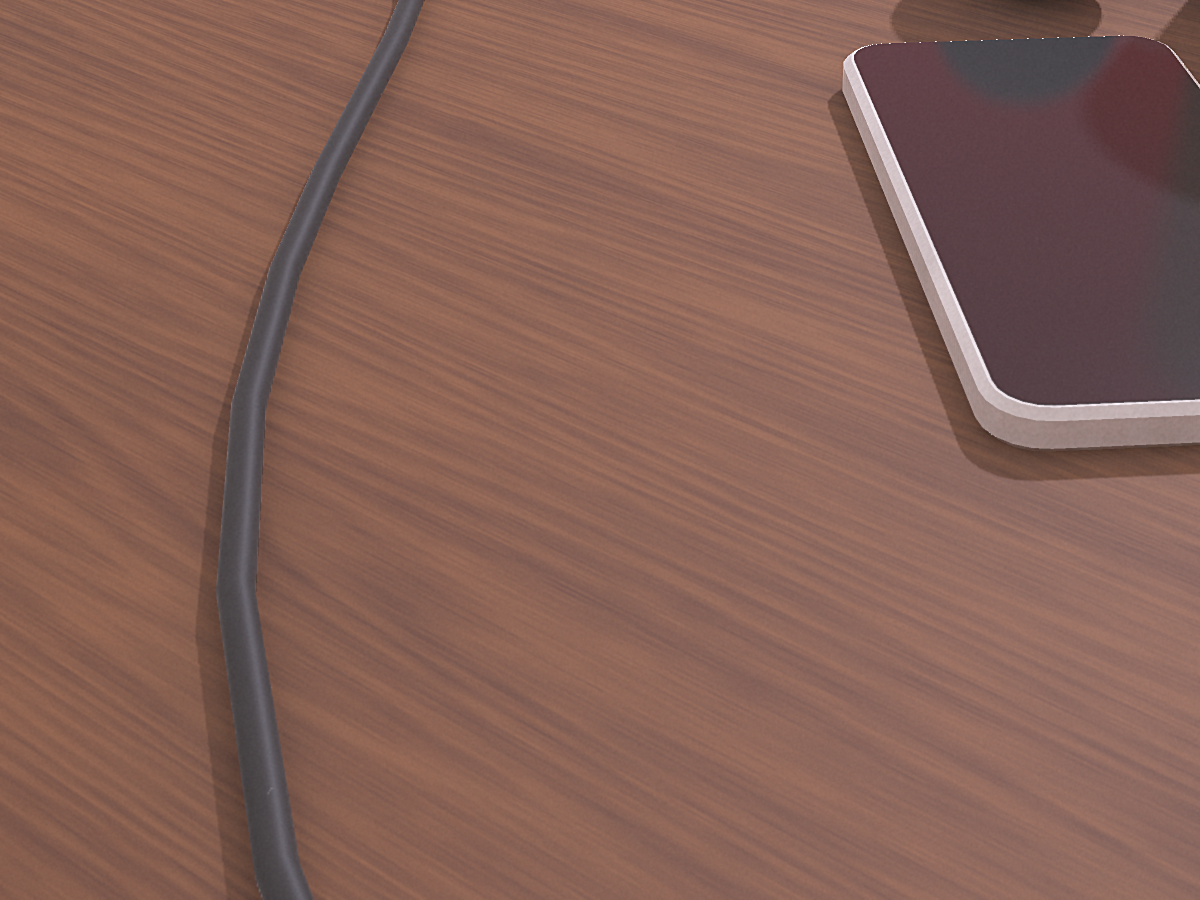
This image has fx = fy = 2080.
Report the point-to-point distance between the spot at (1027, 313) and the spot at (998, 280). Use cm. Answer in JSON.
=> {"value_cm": 1.1}
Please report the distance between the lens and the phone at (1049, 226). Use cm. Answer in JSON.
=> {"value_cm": 36.2}
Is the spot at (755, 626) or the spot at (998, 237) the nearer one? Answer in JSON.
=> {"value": "spot at (755, 626)"}
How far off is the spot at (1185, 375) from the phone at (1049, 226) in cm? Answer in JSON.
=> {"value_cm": 5.1}
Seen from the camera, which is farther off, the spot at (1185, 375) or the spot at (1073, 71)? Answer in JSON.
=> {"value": "spot at (1073, 71)"}
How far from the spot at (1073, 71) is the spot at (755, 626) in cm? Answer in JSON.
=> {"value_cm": 18.3}
